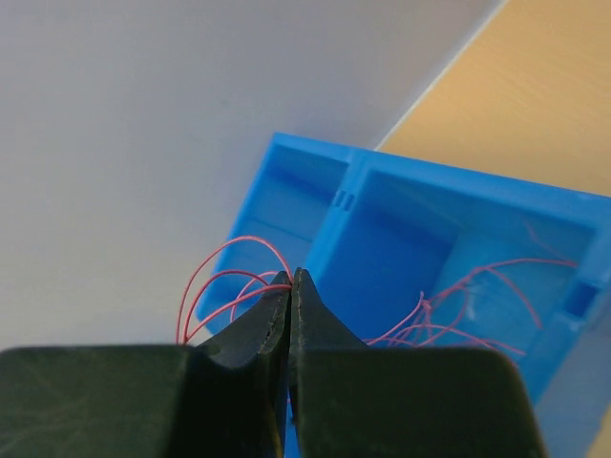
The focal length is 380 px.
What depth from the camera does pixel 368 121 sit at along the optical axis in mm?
399

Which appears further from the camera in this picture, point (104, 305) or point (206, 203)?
point (104, 305)

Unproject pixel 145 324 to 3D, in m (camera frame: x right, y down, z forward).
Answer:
(-0.230, 0.133, 0.535)

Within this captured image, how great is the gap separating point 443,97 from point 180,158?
266 mm

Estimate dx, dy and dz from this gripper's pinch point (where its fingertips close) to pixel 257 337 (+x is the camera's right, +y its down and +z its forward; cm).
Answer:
(-0.6, 0.4, -6.5)

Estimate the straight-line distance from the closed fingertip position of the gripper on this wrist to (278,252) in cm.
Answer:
22.8

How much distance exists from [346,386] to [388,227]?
0.760 feet

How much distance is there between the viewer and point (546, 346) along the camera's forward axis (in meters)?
0.130

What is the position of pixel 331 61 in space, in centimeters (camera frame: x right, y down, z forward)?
(2.3, -15.7, 34.7)

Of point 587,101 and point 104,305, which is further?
point 104,305

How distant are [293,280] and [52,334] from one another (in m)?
0.510

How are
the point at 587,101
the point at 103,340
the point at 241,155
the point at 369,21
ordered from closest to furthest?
the point at 587,101 → the point at 369,21 → the point at 241,155 → the point at 103,340

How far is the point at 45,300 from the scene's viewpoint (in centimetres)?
45.5

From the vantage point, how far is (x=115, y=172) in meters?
0.368

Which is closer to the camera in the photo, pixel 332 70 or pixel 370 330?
pixel 370 330

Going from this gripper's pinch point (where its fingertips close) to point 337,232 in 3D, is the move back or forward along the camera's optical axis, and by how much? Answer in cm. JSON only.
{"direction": "forward", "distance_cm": 9.6}

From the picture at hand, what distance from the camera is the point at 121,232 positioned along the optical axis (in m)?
0.417

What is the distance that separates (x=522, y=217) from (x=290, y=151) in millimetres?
223

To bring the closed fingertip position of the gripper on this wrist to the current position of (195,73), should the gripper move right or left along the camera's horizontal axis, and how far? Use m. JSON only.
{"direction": "left", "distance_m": 0.092}

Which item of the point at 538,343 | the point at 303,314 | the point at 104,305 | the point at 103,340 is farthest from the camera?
the point at 103,340

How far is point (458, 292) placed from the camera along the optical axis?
0.915 feet

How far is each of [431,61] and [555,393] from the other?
12.65 inches

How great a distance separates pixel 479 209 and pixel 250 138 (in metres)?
0.252

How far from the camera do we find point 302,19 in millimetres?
317

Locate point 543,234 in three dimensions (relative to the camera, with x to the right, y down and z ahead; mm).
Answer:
(112, 1, 177)

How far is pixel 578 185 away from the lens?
0.796 feet

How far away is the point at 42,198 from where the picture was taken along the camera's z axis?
0.366m
